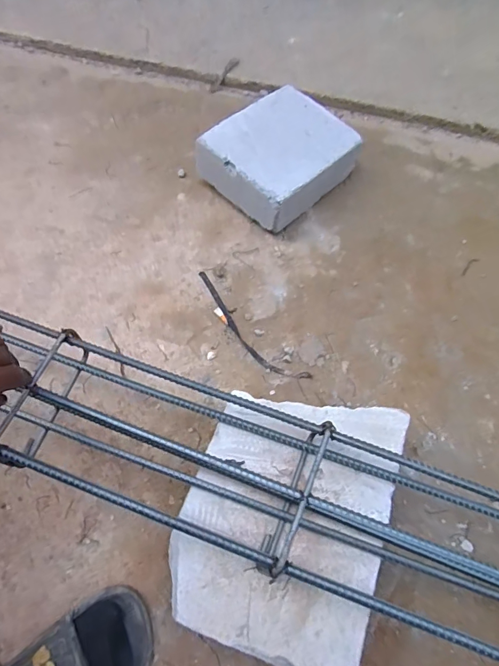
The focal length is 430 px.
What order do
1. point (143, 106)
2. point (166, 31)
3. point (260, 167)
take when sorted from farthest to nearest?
point (166, 31) → point (143, 106) → point (260, 167)

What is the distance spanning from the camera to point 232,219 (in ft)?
2.241

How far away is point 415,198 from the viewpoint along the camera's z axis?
2.306ft

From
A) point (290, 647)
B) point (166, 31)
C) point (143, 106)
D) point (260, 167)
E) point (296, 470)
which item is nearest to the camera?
point (290, 647)

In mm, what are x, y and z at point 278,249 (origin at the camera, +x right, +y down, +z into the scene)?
(44, -127, 655)

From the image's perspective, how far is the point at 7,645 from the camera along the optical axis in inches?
17.67

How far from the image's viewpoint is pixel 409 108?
2.577 ft

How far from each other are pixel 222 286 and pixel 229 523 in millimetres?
332

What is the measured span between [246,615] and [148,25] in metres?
1.042

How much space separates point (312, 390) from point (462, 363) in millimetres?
207

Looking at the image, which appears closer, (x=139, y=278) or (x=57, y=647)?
(x=57, y=647)

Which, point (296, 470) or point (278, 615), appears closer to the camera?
point (278, 615)

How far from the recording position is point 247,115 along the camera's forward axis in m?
0.662

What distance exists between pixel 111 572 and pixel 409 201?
67.4cm

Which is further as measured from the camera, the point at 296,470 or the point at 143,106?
the point at 143,106

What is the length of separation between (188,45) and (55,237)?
1.604 feet

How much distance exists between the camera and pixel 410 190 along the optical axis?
70.9 cm

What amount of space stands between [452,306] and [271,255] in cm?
27.1

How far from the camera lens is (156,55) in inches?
33.62

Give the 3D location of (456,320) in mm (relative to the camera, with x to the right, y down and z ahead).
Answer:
(292, -18, 603)

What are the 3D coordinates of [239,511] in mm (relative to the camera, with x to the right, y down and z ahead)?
(-10, 180, 428)

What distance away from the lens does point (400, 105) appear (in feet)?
2.585

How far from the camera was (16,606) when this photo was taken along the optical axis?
46.6 centimetres
